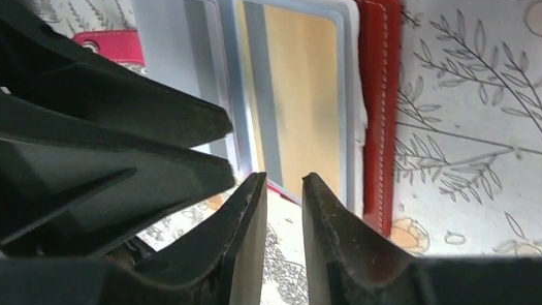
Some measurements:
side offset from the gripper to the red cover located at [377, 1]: right: 1.2in
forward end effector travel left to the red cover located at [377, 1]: 1.5in
